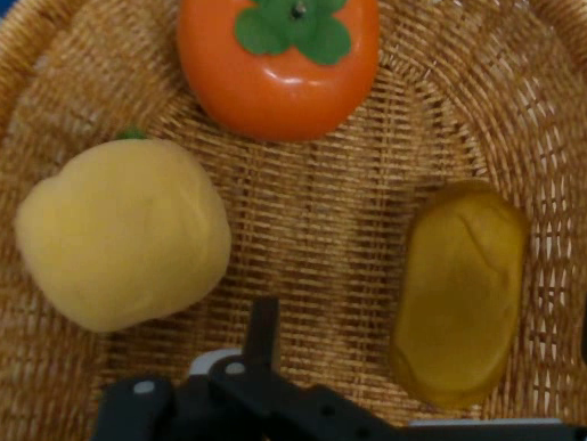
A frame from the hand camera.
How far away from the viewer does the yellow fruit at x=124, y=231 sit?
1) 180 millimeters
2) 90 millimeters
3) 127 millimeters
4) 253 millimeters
4) 253 millimeters
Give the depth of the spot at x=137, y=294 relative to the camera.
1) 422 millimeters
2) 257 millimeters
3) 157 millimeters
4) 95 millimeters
2) 257 millimeters
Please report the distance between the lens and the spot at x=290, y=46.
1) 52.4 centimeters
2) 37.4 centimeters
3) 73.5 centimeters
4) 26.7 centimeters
4) 26.7 centimeters
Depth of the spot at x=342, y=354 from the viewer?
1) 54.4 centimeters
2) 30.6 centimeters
2) 30.6 centimeters
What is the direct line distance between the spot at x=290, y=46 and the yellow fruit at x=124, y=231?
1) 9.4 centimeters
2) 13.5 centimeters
1) 9.4 centimeters
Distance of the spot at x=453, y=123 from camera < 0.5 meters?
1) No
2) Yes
2) Yes
